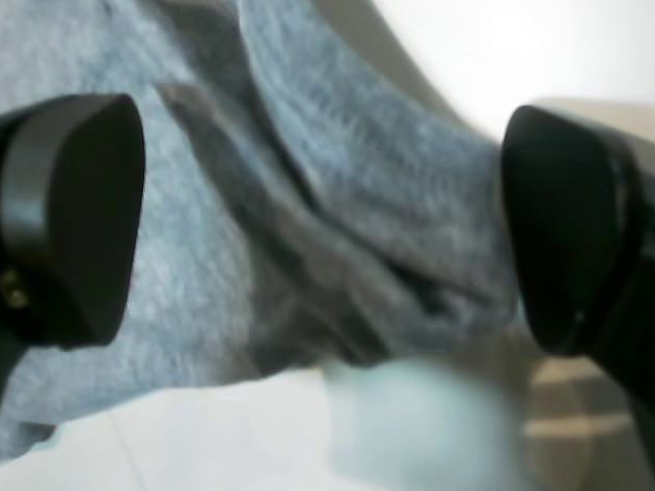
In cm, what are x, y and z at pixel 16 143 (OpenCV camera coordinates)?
(-4.0, -1.3, 7.2)

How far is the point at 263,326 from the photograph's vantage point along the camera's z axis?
123 millimetres

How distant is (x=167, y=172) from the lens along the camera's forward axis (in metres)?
0.122

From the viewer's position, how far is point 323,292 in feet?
0.370

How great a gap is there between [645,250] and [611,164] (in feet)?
0.036

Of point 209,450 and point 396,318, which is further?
point 209,450

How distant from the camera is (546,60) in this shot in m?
0.101

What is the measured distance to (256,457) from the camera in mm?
167

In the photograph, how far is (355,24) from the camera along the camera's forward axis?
102mm

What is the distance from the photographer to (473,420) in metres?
0.131

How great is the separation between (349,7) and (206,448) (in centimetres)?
13.3

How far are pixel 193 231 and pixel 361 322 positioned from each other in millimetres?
41

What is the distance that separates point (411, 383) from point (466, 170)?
0.057 metres

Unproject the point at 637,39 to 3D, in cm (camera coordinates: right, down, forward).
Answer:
(5.1, -3.4, 9.3)

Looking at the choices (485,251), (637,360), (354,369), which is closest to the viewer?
(637,360)

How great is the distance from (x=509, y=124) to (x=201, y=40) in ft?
0.203

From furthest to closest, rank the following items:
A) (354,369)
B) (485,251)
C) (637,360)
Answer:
1. (354,369)
2. (485,251)
3. (637,360)

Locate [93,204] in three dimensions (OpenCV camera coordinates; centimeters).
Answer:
(-3.3, -0.6, 8.1)

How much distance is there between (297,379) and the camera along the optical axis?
0.142 m

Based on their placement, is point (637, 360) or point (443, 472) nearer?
point (637, 360)

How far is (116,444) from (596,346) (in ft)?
0.543

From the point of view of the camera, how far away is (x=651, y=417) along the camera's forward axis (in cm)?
7.2

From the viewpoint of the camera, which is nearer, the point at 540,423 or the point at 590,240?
the point at 590,240
